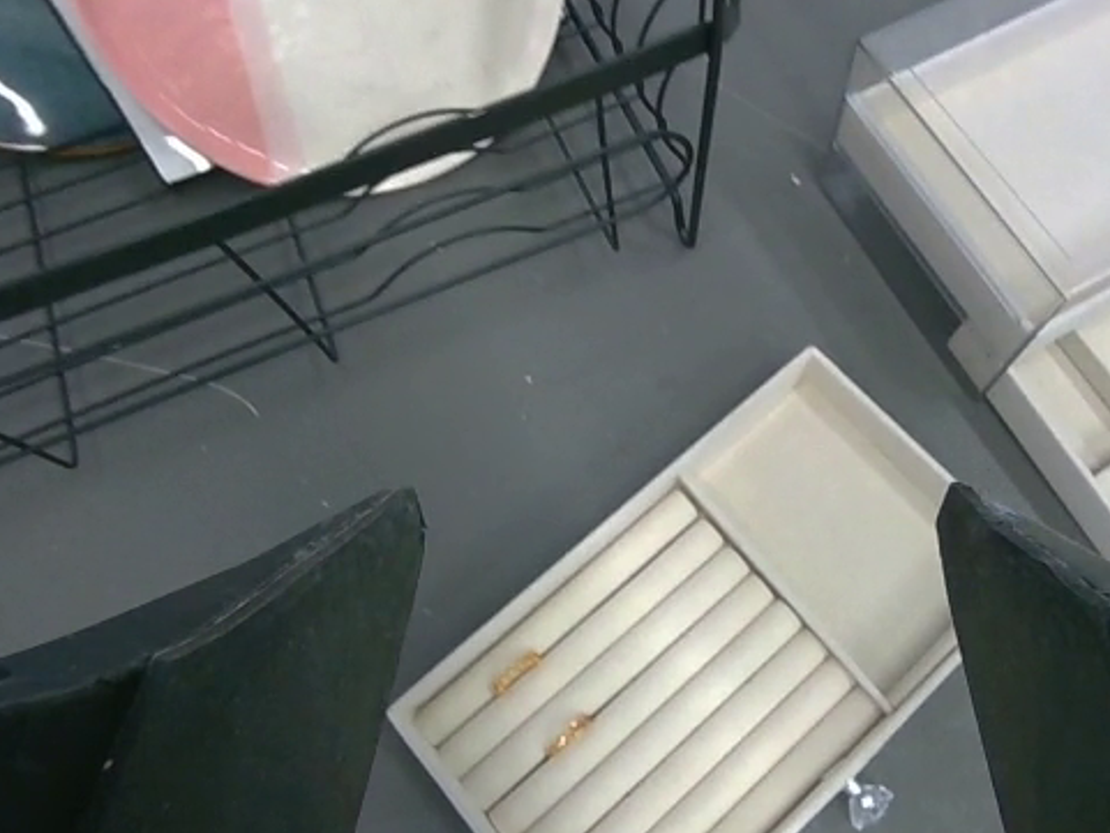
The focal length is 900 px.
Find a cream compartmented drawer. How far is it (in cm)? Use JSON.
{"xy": [686, 688], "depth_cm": 35.2}
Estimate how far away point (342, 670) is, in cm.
11.7
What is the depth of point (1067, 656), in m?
0.10
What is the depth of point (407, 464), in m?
0.40
